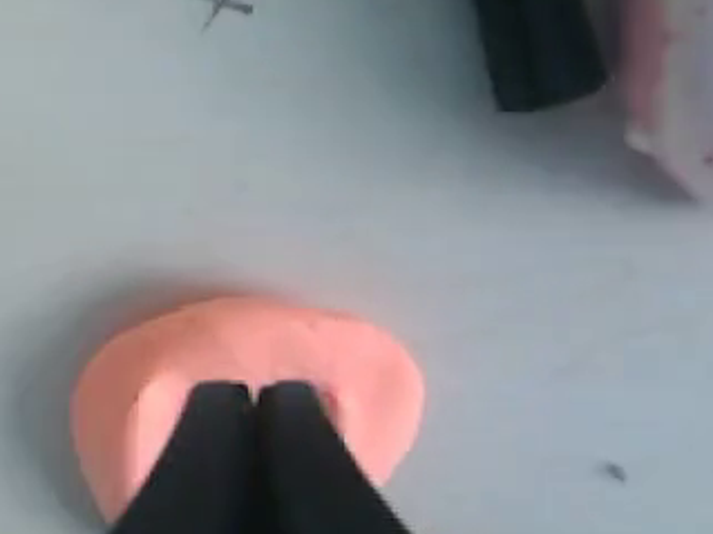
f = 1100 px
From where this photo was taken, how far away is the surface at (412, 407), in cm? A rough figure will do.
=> 19 cm
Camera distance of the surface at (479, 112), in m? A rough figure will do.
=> 0.18 m
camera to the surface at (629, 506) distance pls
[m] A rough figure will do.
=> 0.21 m
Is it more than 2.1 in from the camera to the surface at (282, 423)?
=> Yes
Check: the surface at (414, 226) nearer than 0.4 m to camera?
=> Yes
